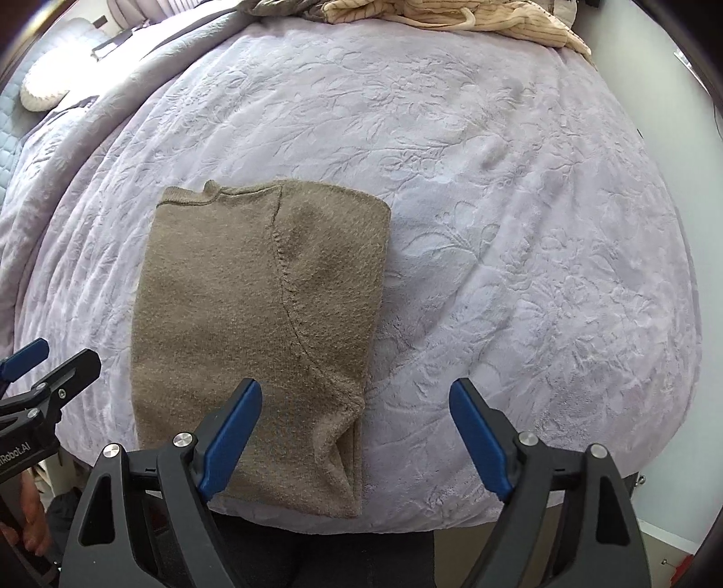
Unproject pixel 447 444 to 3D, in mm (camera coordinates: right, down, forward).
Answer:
(68, 99, 179)

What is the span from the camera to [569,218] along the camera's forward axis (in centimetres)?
22.1

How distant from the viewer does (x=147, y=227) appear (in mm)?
250

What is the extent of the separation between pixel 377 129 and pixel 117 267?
13.27 inches

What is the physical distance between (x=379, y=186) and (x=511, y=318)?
6.29 inches

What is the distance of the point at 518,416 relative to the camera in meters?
0.180

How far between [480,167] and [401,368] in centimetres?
20.7

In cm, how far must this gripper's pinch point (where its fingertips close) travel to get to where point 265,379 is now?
6.5

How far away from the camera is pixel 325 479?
154mm

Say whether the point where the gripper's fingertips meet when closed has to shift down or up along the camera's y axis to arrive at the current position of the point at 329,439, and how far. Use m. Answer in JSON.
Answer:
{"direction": "down", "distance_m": 0.042}

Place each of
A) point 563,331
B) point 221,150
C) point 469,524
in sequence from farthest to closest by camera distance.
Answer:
point 221,150 > point 563,331 > point 469,524

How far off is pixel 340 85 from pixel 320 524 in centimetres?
45.4

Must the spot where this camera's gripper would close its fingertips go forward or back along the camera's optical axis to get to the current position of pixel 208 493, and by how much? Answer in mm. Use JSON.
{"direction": "back", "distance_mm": 68}

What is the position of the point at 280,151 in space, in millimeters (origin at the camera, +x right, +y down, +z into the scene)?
(-75, -161, 246)

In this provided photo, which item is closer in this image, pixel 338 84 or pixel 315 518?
pixel 315 518

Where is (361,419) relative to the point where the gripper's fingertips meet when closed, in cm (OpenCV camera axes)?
(0.4, 4.1, 5.6)

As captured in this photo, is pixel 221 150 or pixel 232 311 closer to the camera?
pixel 232 311

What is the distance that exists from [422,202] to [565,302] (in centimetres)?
15.9

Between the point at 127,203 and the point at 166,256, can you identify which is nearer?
the point at 166,256

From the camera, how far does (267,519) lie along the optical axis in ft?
0.556

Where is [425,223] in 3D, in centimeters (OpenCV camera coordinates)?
(5.9, -7.1, 22.1)

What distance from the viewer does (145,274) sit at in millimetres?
182

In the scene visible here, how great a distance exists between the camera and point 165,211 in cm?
21.2

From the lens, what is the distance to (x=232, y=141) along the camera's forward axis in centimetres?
25.4

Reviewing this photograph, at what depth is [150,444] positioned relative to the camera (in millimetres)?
152

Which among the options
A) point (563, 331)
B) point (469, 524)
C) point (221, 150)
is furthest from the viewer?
point (221, 150)

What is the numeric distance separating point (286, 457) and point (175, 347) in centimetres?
10.7
